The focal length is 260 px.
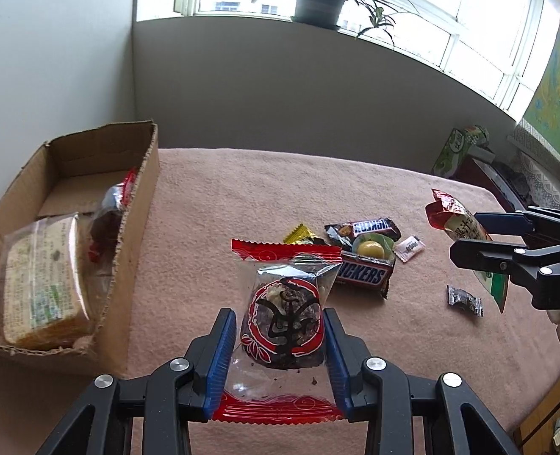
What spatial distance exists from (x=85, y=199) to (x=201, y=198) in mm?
142

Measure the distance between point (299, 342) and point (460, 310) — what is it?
23.3 cm

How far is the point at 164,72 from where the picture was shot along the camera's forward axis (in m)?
0.581

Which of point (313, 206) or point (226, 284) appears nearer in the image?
point (226, 284)

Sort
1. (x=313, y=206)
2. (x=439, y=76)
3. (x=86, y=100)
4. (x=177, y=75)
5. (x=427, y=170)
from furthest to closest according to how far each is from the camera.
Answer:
(x=427, y=170), (x=439, y=76), (x=177, y=75), (x=86, y=100), (x=313, y=206)

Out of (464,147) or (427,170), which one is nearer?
(464,147)

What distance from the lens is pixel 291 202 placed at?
11.41 inches

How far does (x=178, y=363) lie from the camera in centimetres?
7.0

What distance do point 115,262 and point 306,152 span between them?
787 millimetres

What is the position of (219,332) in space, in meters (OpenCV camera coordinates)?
(-0.022, 0.038, 0.087)

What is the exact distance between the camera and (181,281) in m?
0.198

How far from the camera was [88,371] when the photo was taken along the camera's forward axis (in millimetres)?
109

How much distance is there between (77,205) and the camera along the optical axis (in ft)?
0.754

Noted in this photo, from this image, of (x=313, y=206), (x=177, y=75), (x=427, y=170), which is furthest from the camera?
(x=427, y=170)

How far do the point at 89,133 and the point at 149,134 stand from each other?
0.083 metres

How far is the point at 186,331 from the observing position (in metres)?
0.168

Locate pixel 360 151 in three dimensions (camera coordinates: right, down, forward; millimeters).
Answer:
(281, -270, 863)

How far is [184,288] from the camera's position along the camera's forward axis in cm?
19.4

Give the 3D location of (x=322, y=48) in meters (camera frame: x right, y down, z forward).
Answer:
(0.118, -0.500, 0.597)

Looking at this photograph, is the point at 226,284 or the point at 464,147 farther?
the point at 464,147

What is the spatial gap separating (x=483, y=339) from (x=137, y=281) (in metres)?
0.347

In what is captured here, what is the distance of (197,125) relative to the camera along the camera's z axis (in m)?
0.720

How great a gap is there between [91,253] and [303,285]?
0.195 m
